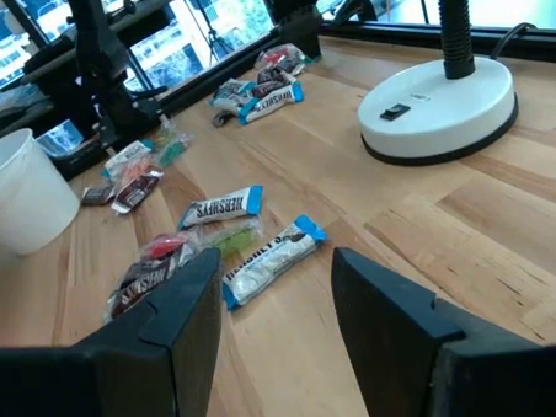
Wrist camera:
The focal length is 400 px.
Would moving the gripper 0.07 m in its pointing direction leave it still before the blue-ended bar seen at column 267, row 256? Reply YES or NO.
YES.
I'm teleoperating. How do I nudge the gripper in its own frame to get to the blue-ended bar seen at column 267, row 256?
Right by 0.007 m, then down by 0.091 m, then forward by 0.169 m.
